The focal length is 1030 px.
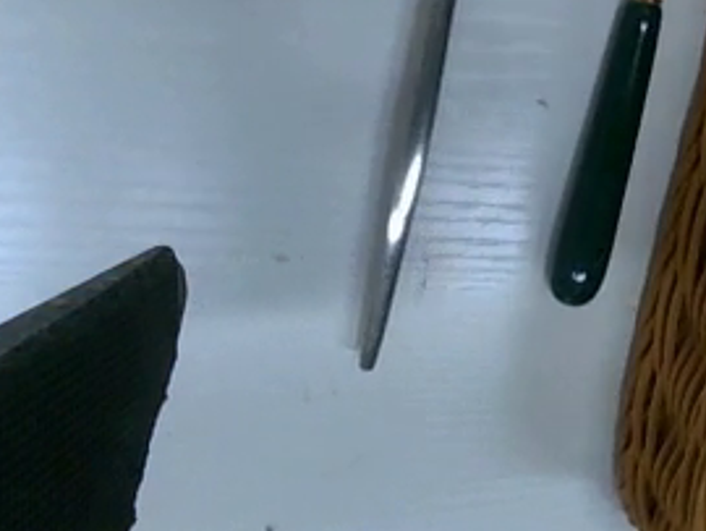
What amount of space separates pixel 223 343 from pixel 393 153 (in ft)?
0.201

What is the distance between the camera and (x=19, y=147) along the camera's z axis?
0.224 metres

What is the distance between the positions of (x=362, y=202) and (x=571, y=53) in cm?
6.2

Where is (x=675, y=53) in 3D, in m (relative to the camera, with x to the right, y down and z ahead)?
(0.082, -0.054, 0.250)

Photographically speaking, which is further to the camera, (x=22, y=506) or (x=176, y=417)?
(x=176, y=417)

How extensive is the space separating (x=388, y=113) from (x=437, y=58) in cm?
1.7

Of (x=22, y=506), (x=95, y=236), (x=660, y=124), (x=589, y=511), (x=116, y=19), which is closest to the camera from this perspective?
(x=22, y=506)

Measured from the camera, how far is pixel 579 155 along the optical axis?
0.836ft

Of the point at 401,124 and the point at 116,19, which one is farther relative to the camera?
the point at 401,124

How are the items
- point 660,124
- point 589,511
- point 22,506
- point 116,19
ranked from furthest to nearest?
point 589,511 > point 660,124 > point 116,19 > point 22,506

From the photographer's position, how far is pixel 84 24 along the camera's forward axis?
8.45 inches

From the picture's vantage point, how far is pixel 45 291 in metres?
0.240

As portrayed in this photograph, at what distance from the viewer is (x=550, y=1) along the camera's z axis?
0.235 m

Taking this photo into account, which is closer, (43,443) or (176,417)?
(43,443)

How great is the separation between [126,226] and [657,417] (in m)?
0.148

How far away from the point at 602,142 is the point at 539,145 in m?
0.016

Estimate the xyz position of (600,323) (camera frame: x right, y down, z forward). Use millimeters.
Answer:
(69, 16, 282)

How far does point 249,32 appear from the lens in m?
0.223

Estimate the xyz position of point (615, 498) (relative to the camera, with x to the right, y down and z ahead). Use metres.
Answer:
(0.081, 0.071, 0.314)

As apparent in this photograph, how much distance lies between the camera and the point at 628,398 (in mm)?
291

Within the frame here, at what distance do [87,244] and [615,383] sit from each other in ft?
0.491

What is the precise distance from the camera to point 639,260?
0.907 feet

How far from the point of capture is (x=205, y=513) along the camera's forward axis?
0.278m
